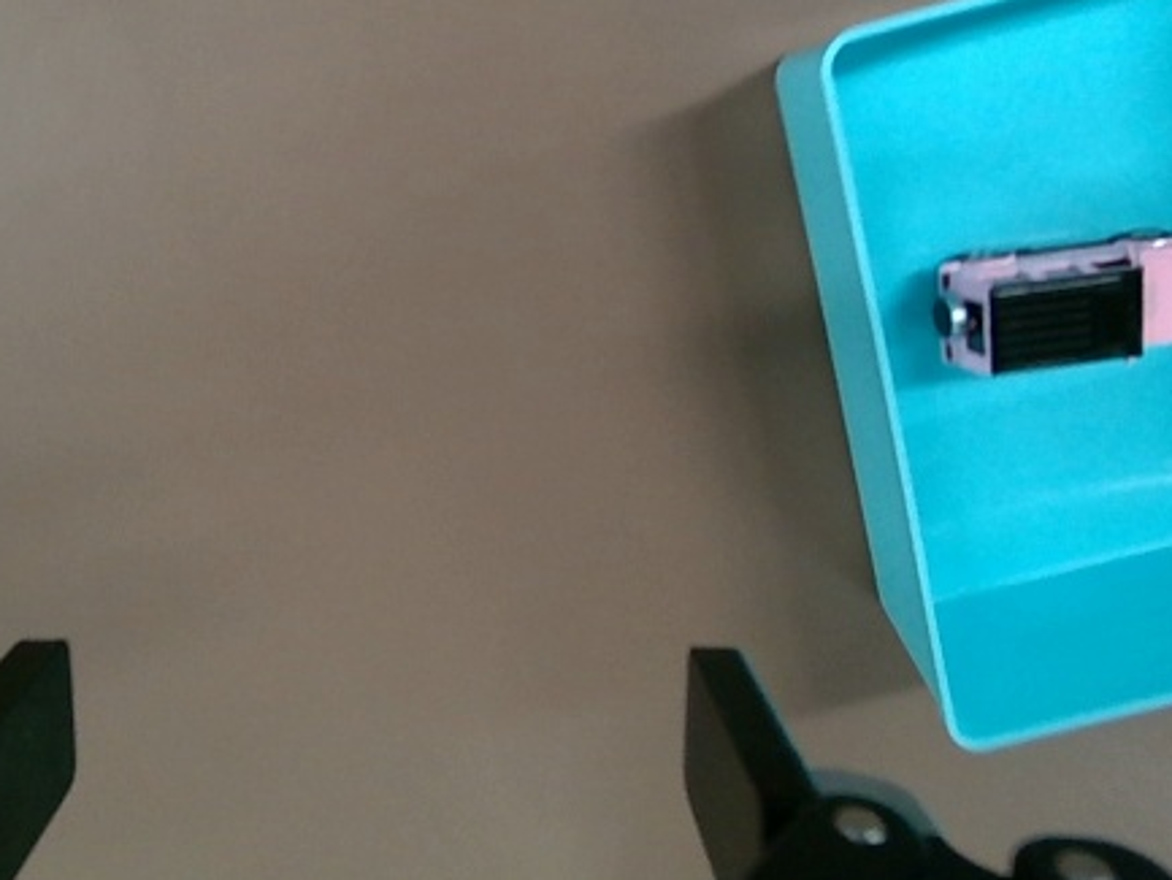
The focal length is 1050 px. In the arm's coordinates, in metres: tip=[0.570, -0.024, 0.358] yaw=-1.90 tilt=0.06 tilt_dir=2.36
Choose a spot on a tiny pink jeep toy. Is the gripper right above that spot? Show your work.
Tiny pink jeep toy: pixel (1013, 310)
Where the gripper would land: (449, 280)
Gap right in the image ≈ 0.261 m
Gap up in the image ≈ -0.009 m
Image right, in the arm's axes = (cos(yaw), sin(yaw)) = (cos(-1.90), sin(-1.90)) = (-0.323, -0.946)
Image up, in the arm's axes = (-sin(yaw), cos(yaw)) = (0.946, -0.323)
Move = gap right × image right + gap up × image up = 0.261 × (-0.323, -0.946) + (-0.009) × (0.946, -0.323) = (-0.093, -0.244) m
New position = tip + move = (0.570, -0.024) + (-0.093, -0.244) = (0.477, -0.268) m
Distance to move = √((-0.093)² + (-0.244)²) = 0.261 m
Lined up (within 0.02 m)? 0.261 ≥ 0.02, so no
